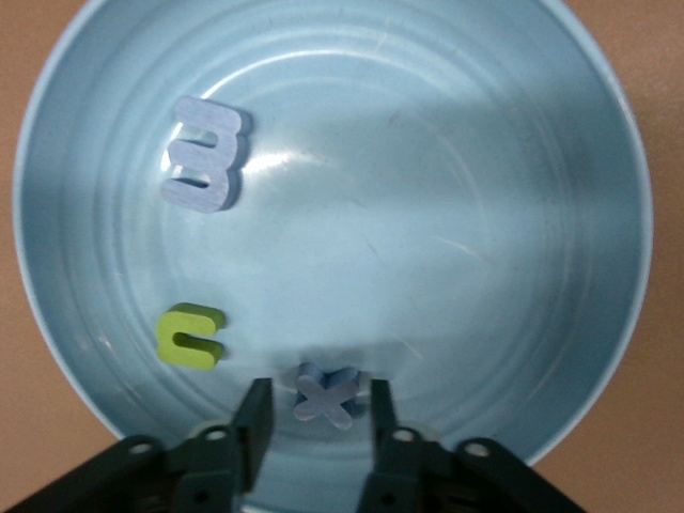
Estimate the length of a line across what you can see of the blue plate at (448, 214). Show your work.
True span ~ 19.7 cm
Edges: (18, 256), (650, 256)
Span in the image = 650 - 18 = 632 px
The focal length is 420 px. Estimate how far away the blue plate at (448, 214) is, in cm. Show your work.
Depth = focal length * true span / span in the image = 420 * 19.7 / 632 = 13.1 cm
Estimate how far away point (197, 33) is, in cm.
13.0
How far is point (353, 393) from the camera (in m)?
0.159
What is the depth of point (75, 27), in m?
0.115
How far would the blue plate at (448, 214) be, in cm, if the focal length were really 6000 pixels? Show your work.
Depth = focal length * true span / span in the image = 6000 * 19.7 / 632 = 187.0 cm
